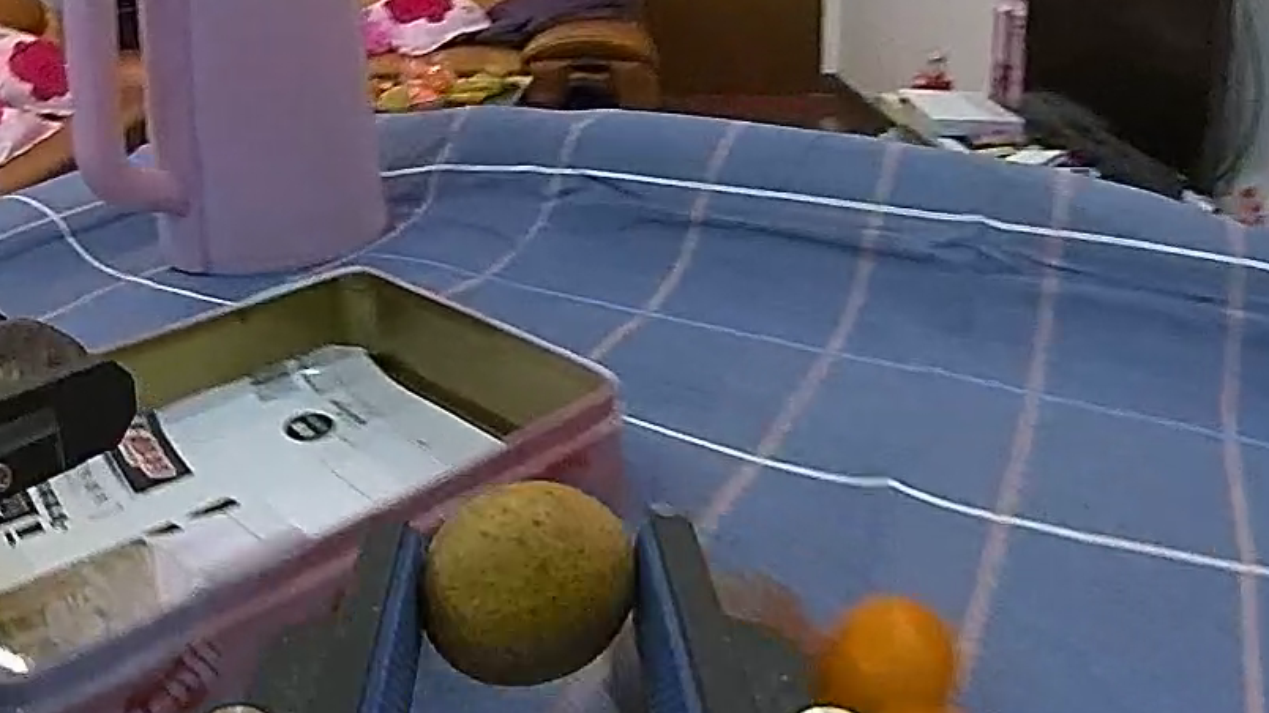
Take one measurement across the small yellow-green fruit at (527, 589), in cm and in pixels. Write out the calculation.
Real size ≈ 2.4 cm
Edges: (517, 485), (536, 681)
Size in pixels = √((536 − 517)² + (681 − 485)²) = 197 px
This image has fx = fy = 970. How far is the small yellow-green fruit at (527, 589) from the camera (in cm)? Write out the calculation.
Distance from the camera = focal length × real size ÷ size in pixels = 970 × 2.4 ÷ 197 = 11.8 cm
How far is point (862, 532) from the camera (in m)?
0.286
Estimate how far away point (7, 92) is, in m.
2.698
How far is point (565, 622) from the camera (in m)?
0.109
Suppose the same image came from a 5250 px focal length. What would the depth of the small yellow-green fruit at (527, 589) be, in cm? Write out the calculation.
Distance from the camera = focal length × real size ÷ size in pixels = 5250 × 2.4 ÷ 197 = 64.0 cm
